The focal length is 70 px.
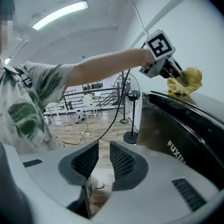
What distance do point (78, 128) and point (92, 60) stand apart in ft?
7.234

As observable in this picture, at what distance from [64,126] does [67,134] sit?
61.5cm

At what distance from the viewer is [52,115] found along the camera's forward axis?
3.072 meters

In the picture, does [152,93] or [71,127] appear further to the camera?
[71,127]

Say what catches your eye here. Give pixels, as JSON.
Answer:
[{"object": "fridge door", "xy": [191, 127]}]

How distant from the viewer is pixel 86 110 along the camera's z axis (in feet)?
8.844

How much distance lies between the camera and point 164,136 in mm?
129

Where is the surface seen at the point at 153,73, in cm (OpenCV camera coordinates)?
(15.5, -14.0, 20.6)

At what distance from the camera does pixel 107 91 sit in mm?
2959

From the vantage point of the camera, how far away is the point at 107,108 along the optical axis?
320.1 centimetres

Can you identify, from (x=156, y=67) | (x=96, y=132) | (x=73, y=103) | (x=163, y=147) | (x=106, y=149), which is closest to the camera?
(x=163, y=147)

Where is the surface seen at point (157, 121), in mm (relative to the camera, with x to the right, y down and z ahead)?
(121, 25, 158)

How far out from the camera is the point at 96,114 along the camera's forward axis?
9.110 ft

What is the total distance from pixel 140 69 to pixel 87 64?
0.204m

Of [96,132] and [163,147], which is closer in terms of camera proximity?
[163,147]

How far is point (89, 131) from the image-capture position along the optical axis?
6.041ft

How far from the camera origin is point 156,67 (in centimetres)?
16.5

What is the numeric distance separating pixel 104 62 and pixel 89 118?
2.546m
